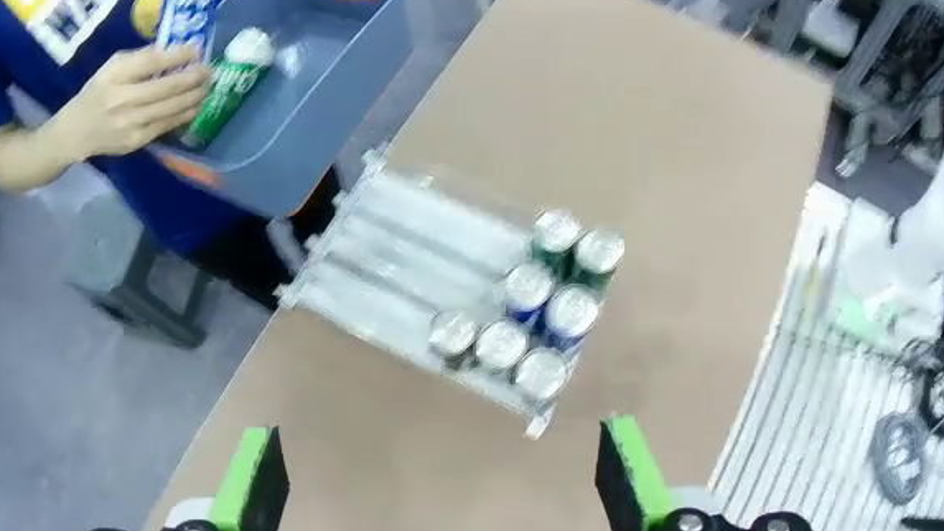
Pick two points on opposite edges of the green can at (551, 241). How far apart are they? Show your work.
Real size ≈ 4.6 cm
Opposite edges: (532, 235), (573, 248)
Apparent size = √((573 − 532)² + (248 − 235)²) = 43 px
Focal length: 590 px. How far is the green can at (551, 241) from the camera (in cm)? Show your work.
Depth = focal length × real size / apparent size = 590 × 4.6 / 43 = 63.1 cm
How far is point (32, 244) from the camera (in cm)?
191.5
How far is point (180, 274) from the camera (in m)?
1.792
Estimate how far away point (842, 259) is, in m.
0.851
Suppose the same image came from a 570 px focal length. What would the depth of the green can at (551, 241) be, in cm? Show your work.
Depth = focal length × real size / apparent size = 570 × 4.6 / 43 = 61.0 cm
